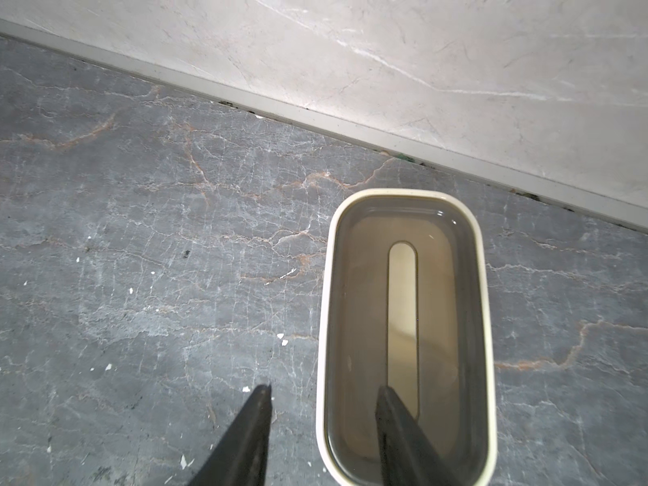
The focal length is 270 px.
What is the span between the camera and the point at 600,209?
278 mm

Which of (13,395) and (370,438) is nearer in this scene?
(370,438)

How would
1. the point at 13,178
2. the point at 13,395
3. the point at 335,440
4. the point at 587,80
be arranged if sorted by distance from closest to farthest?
the point at 335,440
the point at 587,80
the point at 13,395
the point at 13,178

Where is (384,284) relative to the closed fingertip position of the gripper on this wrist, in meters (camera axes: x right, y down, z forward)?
(0.044, -0.022, 0.109)

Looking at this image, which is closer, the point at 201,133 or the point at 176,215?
the point at 176,215

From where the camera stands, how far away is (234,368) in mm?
258

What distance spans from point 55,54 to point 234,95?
259 millimetres

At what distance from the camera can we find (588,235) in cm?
26.8

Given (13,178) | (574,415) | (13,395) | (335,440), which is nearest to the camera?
(335,440)

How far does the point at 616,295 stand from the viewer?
0.831 feet

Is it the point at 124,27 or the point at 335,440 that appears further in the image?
the point at 124,27

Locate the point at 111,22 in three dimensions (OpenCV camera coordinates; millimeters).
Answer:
(-255, -248, 331)

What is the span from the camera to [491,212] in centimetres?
28.0

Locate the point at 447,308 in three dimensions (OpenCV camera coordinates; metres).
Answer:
(0.089, 0.044, 0.196)

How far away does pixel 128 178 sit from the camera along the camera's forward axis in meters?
0.32

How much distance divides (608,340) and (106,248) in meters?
0.50

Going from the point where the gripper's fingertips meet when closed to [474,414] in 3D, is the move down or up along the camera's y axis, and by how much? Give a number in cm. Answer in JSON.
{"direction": "down", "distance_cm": 5.4}

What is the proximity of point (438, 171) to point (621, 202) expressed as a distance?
0.624 ft

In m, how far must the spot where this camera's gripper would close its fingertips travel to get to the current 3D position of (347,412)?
0.10

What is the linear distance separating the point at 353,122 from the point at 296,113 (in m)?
0.07

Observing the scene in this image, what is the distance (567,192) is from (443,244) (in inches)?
7.52

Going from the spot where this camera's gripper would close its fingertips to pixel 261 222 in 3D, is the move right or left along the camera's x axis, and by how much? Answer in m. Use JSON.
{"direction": "left", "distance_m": 0.069}

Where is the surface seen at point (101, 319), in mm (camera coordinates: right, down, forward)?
(-223, 72, 276)

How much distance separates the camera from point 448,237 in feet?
0.68

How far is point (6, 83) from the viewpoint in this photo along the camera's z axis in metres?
0.36

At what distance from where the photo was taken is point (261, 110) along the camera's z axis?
328 mm

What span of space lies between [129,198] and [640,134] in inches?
19.23
